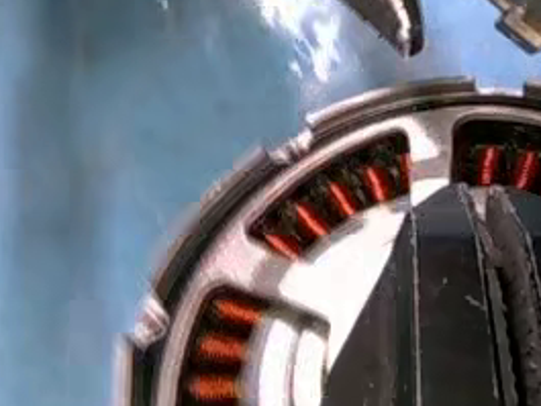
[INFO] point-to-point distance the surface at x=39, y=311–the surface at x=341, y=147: 3.1 in
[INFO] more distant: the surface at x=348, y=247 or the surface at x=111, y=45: The surface at x=111, y=45
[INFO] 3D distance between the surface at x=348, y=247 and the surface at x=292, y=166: 0.6 in
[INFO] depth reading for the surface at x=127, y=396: 4.5 in
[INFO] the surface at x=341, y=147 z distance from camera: 4.8 in
